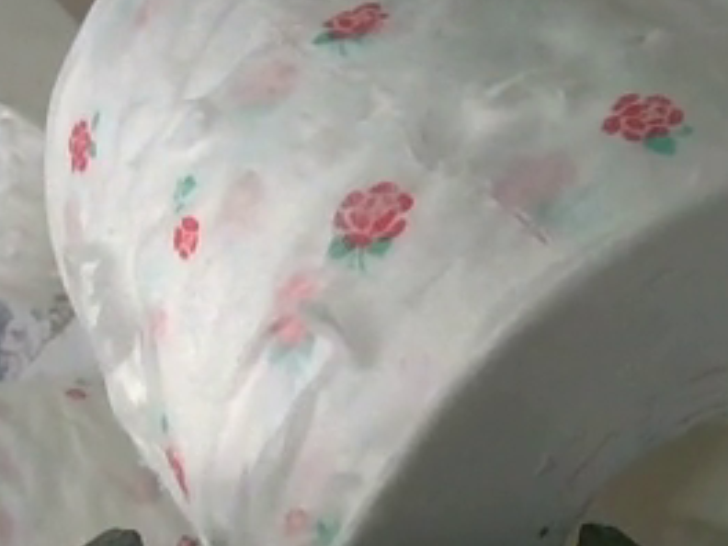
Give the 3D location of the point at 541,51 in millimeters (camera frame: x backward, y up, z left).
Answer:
(-132, 26, -21)

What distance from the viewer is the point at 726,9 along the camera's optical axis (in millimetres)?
196

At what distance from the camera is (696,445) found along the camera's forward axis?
146 mm

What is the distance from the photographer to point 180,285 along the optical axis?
146 millimetres

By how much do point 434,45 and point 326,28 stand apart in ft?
0.06

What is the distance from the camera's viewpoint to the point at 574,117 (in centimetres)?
12.1

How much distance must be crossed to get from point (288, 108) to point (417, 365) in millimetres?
45

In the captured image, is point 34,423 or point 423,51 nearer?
point 423,51

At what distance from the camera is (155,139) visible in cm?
16.0

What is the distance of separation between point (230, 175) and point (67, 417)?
159 millimetres

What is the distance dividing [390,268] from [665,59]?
0.04 metres

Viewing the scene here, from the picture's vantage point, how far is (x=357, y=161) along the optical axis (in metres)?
0.13

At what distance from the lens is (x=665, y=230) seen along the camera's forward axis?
4.40 inches

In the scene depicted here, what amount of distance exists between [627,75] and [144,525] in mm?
191

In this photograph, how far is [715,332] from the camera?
125mm

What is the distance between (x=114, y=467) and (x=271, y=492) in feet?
0.53

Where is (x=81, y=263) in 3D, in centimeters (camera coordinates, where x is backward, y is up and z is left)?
(-17.5, 0.1, 4.5)

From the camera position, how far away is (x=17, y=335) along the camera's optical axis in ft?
2.05

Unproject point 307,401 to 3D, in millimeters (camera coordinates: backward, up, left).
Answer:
(-123, -15, 6)
